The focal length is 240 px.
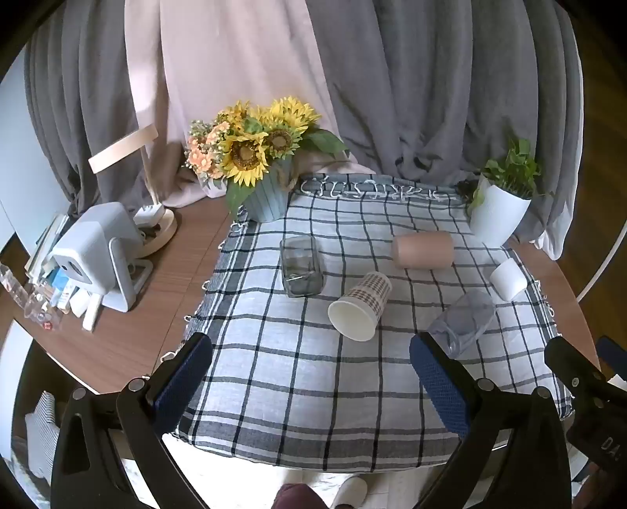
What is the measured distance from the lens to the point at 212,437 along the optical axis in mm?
237

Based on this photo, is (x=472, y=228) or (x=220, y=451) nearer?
(x=220, y=451)

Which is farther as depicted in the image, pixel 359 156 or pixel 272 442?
pixel 359 156

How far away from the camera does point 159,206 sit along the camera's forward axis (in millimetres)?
545

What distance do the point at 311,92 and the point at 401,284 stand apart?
0.45 metres

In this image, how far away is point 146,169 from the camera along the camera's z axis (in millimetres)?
512

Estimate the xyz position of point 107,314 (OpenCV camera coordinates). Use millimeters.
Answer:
(-437, 105, 374)

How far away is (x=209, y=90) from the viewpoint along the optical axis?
1.315 ft

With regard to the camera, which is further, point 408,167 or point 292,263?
point 408,167

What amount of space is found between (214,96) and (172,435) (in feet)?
2.12

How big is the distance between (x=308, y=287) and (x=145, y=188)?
2.119 feet

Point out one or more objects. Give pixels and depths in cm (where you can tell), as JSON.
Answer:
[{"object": "green plant", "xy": [501, 204], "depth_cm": 37.4}, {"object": "pink cup", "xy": [423, 249], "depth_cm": 38.7}, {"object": "checked cloth", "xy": [313, 372], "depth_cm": 30.5}, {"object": "grey glass tumbler", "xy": [301, 266]}, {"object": "houndstooth band", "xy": [373, 291]}, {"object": "small white cup", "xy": [508, 279], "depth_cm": 33.2}]

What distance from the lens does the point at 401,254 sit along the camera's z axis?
0.39 m

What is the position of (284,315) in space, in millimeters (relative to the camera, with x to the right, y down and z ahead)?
(-42, 78, 371)

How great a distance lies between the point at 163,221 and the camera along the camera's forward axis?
0.54 m

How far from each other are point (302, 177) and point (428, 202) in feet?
1.12

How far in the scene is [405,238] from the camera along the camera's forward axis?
39.9 centimetres

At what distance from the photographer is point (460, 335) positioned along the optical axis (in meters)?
0.26
